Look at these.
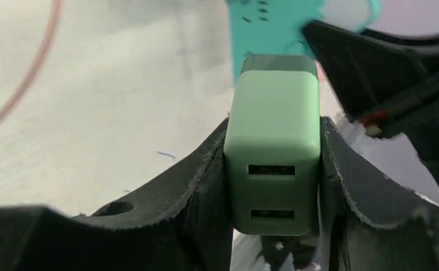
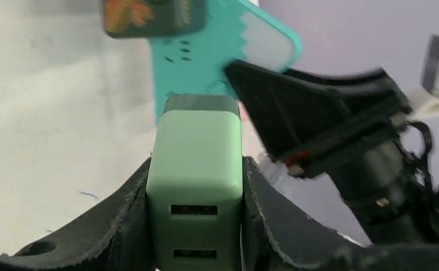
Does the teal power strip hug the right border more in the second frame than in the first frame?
no
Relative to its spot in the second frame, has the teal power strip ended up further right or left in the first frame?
right
